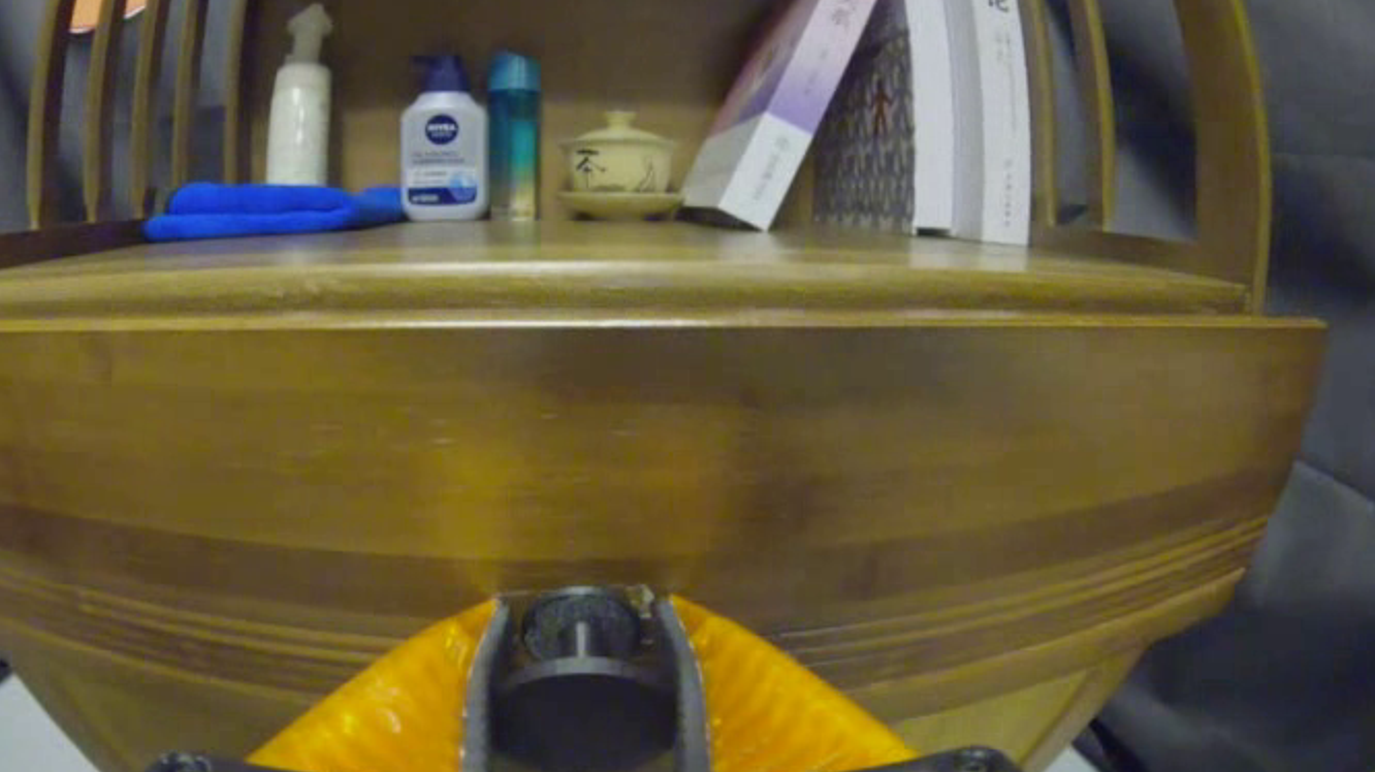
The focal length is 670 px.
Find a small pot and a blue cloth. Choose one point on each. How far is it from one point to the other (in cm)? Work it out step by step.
Small pot: pixel (616, 157), depth: about 40.6 cm
Blue cloth: pixel (219, 209), depth: about 33.4 cm
Gap across the image: about 23.5 cm
Depth gap = 40.6 - 33.4 = 7.2 cm
Distance = sqrt(gap across the image^2 + depth gap^2) = sqrt(23.5^2 + 7.2^2) = 24.6 cm
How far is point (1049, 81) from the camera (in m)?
0.285
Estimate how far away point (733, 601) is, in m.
0.146
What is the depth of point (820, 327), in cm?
13.5
